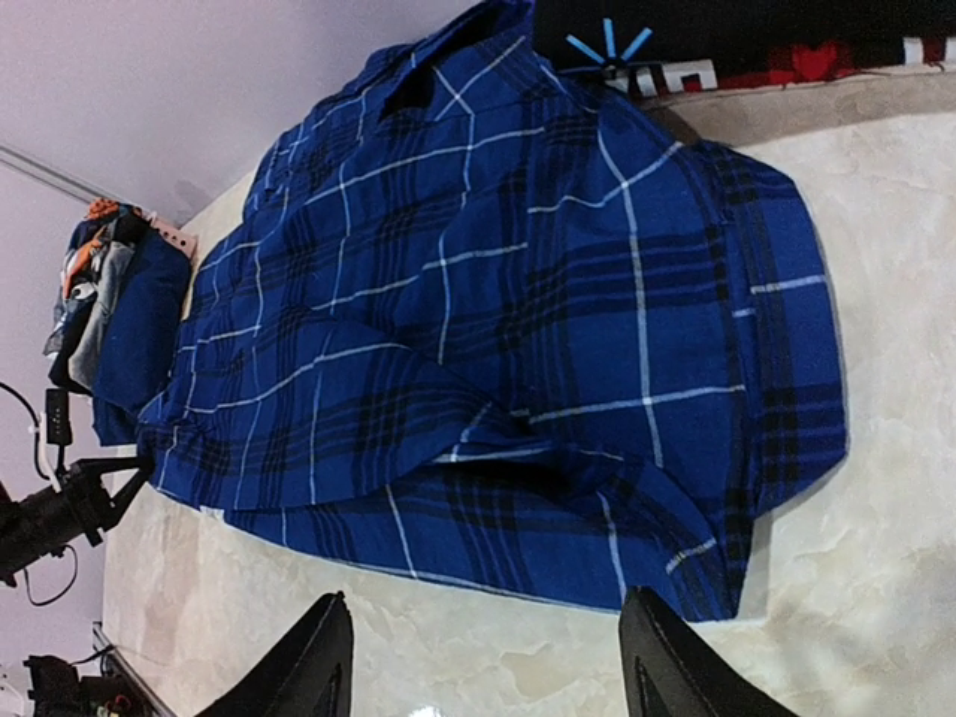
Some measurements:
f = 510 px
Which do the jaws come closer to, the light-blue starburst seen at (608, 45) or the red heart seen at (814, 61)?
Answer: The light-blue starburst.
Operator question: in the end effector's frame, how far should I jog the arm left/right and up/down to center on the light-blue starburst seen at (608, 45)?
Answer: Right by 2.3 inches; up by 5.2 inches.
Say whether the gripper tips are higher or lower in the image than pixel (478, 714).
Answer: Higher.
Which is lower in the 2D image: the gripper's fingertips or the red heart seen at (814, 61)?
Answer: The gripper's fingertips.
